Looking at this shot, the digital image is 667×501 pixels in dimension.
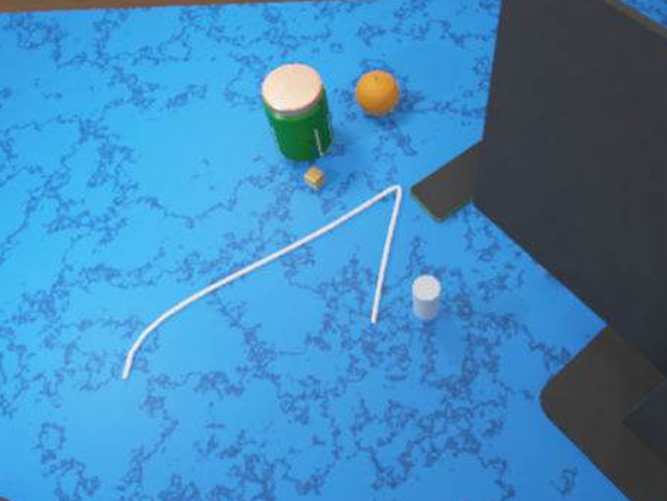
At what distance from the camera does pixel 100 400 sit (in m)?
0.83

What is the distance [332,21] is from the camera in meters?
1.09

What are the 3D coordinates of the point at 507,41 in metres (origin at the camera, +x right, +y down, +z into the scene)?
(0.140, -0.168, 0.513)

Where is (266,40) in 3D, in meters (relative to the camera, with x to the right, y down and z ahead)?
(-0.112, -0.353, 1.082)

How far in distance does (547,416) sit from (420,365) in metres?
0.15

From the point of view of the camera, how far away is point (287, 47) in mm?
1070

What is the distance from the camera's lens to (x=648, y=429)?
27.54 inches

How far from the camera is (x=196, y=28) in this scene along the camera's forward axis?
3.648 feet

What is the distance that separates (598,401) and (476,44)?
57.5 cm

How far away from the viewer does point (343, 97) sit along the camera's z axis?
1.01 m

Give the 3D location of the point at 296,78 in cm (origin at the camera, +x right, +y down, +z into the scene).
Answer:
(-5.1, -23.3, 87.5)

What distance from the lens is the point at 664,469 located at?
2.362 feet

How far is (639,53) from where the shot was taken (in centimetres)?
41.1

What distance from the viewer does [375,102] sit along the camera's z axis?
94.1 cm
